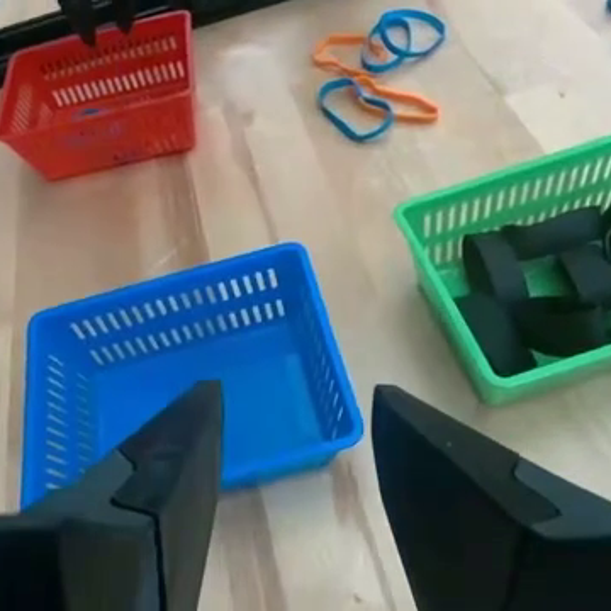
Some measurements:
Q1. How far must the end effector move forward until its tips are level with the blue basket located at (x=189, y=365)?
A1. About 19.4 cm.

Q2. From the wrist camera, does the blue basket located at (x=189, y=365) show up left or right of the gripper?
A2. Left.

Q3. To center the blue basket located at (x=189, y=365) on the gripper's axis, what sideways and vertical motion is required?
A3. 4.6 cm left and 8.8 cm down.

